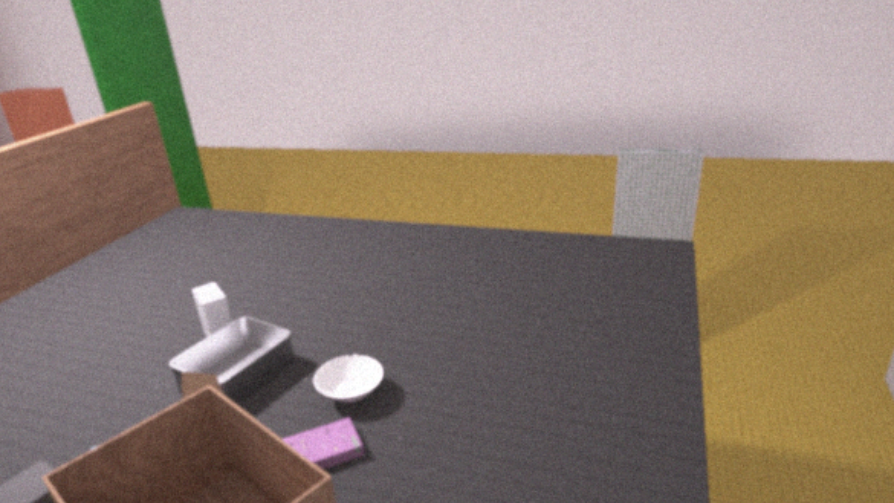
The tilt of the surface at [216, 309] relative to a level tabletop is 89 deg.
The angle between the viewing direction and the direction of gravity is 65 deg.
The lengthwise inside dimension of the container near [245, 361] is 13 cm.
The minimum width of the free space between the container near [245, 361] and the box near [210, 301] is 2 cm.
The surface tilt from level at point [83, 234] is 90 deg.
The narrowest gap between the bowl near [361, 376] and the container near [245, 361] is 7 cm.
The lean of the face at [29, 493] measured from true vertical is 89 deg.
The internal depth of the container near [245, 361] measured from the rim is 4 cm.
